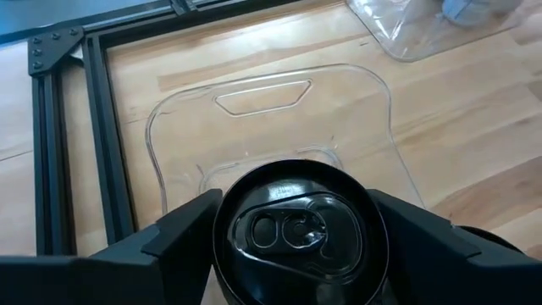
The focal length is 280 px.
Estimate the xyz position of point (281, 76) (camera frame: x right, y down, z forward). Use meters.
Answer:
(0.011, -0.095, 0.333)

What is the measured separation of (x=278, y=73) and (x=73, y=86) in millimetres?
237

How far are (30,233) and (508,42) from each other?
0.588 meters

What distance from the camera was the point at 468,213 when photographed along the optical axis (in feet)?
0.867

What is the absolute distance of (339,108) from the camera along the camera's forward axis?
31.5 centimetres

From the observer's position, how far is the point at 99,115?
0.288m

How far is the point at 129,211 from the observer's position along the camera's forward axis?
24.7 cm

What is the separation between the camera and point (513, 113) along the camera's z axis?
12.42 inches

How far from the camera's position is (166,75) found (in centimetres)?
33.1

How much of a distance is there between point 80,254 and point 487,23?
56.1 cm

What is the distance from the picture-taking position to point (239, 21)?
0.373 metres

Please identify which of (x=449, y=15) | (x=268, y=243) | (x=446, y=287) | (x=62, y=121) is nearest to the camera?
(x=446, y=287)

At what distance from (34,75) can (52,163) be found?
11.7 cm

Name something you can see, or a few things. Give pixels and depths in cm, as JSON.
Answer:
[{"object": "soda can", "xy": [298, 230], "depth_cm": 9.0}]

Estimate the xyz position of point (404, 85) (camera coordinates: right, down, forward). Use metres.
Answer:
(0.159, -0.084, 0.331)

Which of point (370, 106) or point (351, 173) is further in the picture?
point (370, 106)

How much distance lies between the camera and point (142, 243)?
0.063 m

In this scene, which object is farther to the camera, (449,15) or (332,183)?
(449,15)
